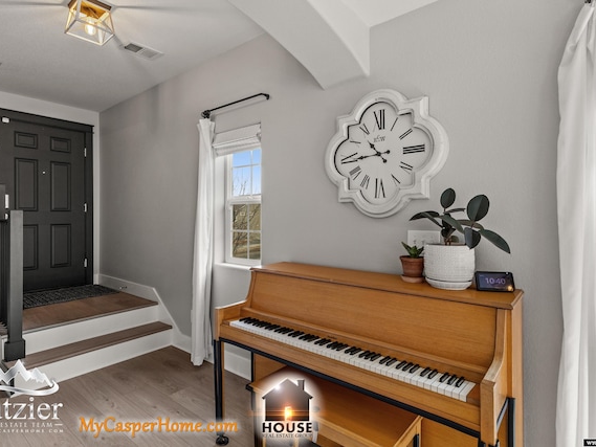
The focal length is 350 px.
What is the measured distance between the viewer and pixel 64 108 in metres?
4.28

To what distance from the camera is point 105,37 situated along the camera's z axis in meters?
2.47

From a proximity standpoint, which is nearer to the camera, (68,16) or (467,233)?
(467,233)

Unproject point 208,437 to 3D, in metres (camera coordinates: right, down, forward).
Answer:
(-0.55, 1.32, 2.14)

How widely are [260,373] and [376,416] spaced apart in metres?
1.06

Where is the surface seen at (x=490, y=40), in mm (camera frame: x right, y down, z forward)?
(967, -921, 1777)

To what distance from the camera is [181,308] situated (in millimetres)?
3481

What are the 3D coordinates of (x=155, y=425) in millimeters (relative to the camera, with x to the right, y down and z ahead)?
(-926, 1312, 2225)

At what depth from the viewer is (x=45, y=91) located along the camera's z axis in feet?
12.5

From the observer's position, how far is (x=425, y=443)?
1.71 metres

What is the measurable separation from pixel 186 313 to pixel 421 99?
2.81 meters

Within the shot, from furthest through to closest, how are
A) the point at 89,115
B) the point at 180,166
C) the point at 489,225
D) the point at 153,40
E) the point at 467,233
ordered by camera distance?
the point at 89,115 → the point at 180,166 → the point at 153,40 → the point at 489,225 → the point at 467,233

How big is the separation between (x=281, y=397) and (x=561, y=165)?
1.70 m

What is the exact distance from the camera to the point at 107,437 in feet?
6.96

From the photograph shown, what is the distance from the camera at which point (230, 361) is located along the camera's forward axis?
2967mm

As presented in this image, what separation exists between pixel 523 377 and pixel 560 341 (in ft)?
0.82

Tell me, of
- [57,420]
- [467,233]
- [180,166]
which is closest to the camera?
[467,233]

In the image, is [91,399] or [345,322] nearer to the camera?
[345,322]

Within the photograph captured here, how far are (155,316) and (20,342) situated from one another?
4.03ft

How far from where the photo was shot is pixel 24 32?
8.55ft

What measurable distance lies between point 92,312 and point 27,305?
0.82 metres

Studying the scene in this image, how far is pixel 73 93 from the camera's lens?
3.86 m

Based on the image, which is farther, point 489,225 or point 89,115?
point 89,115
